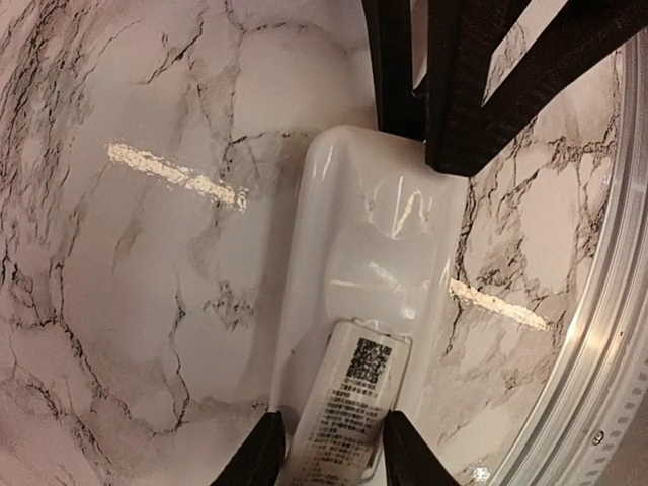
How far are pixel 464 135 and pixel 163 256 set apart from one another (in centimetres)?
9.4

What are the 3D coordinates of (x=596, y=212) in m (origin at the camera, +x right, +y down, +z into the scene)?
(0.129, -0.019, 0.131)

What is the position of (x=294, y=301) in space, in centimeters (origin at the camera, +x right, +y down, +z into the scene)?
(-1.0, 1.4, 9.1)

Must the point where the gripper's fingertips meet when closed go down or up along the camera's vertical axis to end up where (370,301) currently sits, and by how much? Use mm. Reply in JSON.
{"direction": "up", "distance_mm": 40}

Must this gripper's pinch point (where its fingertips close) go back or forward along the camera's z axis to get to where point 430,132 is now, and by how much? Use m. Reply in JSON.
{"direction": "back", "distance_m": 0.023}

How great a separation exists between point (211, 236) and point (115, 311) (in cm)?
4.4

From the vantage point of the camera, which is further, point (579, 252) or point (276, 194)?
point (579, 252)

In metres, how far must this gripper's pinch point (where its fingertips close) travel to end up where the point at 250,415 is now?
0.036

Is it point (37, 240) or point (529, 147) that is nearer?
point (37, 240)

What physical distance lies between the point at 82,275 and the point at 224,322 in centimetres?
5.4

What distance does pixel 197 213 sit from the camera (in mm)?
103

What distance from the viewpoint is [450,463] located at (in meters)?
0.130

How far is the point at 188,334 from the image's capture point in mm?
106

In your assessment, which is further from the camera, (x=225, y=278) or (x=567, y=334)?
(x=567, y=334)

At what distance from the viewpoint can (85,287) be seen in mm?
98

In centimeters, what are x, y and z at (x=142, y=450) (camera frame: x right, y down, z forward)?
(-7.5, 8.0, 10.6)

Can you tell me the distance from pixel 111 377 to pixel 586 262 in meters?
0.209

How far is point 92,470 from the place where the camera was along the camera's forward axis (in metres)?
0.103

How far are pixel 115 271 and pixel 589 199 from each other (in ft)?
0.656

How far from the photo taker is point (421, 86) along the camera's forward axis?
3.60 inches

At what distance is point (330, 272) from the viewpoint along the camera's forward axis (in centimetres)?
8.9

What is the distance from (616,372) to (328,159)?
204 mm

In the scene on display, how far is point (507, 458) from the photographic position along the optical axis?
137 mm

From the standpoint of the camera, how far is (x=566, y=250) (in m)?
0.129

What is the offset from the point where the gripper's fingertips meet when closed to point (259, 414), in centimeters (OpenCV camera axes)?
(-2.7, 0.6, 1.9)
